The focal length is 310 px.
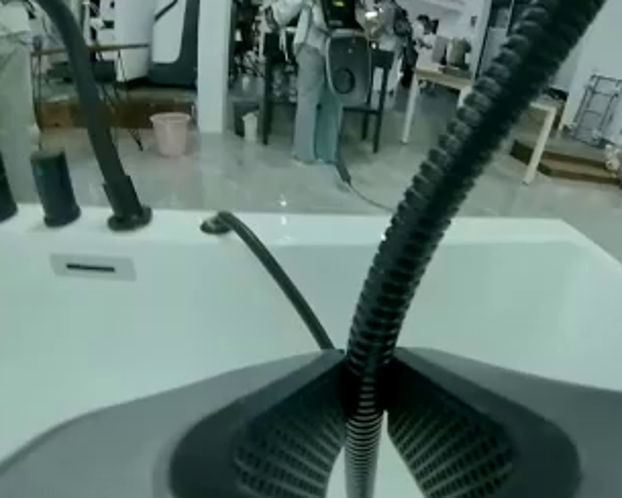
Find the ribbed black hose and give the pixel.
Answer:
(512, 74)

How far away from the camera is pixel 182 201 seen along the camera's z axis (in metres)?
1.58

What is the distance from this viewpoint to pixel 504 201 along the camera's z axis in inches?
77.90

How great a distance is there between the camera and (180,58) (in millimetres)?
2462

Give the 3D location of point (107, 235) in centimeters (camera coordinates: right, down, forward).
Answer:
(-23.6, -1.0, 33.3)

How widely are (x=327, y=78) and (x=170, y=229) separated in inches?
74.78

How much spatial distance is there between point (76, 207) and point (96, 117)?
11.7 centimetres

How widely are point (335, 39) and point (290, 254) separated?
1726mm

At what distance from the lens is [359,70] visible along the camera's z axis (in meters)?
1.69

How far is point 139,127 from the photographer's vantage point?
2.48 metres

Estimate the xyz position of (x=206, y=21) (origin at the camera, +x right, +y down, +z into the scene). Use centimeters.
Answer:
(-87.8, -173.7, 200.3)

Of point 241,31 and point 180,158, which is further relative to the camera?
point 241,31

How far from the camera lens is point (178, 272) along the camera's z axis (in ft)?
1.13

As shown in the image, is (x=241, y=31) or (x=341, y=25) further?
(x=241, y=31)

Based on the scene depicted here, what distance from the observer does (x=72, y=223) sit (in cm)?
33.7

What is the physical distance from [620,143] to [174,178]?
18.398 feet

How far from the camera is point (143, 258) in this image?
1.104ft

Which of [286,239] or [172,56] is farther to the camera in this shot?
[172,56]
